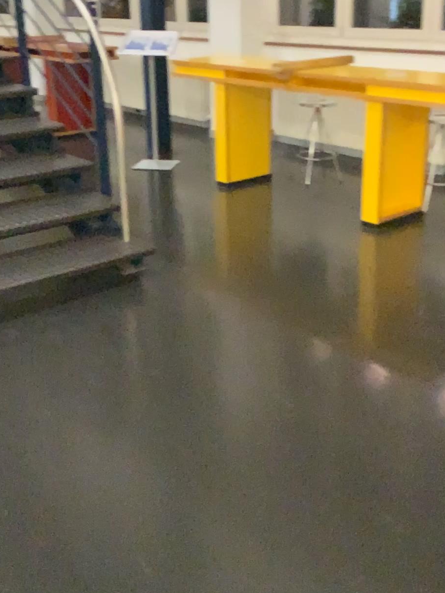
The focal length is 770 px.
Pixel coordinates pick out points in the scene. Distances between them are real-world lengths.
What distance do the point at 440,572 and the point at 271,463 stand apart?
0.62 meters

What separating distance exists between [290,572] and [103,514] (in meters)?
0.56

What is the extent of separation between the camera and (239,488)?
2.32 meters

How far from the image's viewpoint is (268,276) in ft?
12.6

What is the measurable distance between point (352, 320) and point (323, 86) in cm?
182

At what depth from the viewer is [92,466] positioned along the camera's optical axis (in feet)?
8.01

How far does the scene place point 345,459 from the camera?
95.8 inches

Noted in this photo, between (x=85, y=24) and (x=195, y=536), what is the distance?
8.71 ft

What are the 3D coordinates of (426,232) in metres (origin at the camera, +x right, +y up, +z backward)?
(1.17, 0.37, -4.42)

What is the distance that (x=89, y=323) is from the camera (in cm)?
343

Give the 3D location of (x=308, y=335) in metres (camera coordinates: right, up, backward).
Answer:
(0.36, -0.16, -3.25)

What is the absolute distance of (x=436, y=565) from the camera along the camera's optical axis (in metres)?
2.01

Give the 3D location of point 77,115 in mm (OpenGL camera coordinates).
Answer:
(-825, 1031, -4346)

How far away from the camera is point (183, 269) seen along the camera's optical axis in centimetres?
398

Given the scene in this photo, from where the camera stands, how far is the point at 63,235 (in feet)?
13.2

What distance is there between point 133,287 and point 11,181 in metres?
0.90

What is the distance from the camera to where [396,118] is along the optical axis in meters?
4.50

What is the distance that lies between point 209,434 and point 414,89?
249 cm
